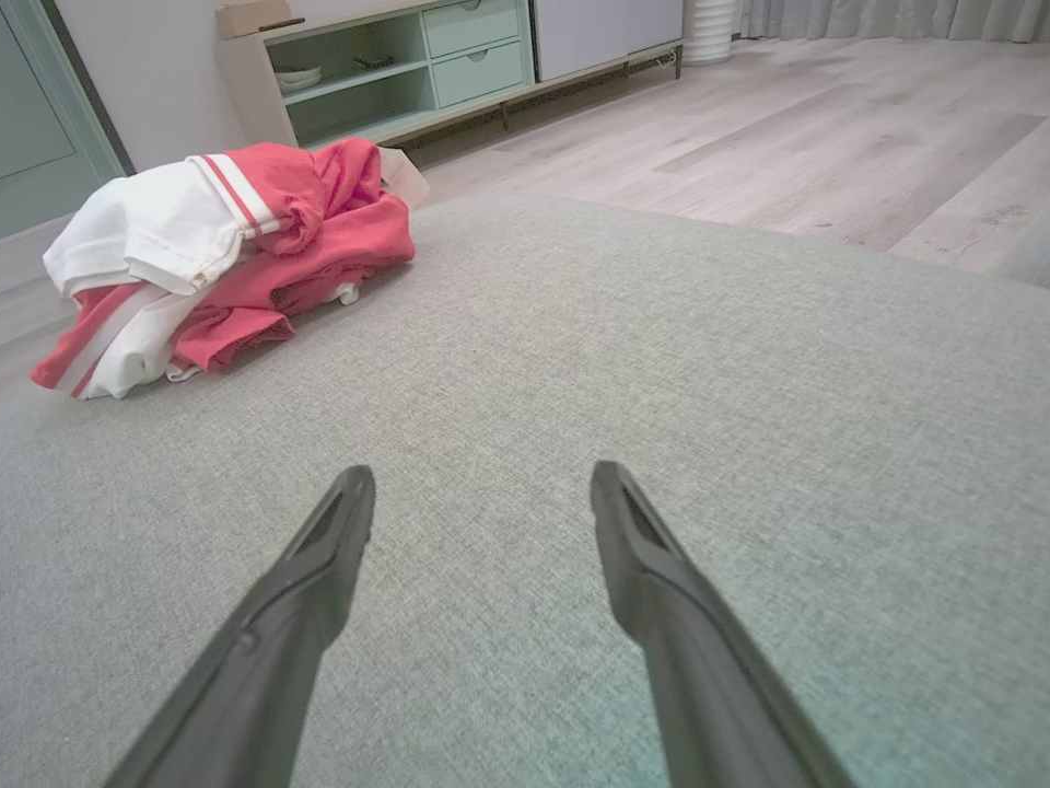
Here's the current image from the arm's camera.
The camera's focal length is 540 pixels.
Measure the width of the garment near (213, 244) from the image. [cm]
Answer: ~10.8 centimetres
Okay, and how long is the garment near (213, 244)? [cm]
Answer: ~19.3 centimetres
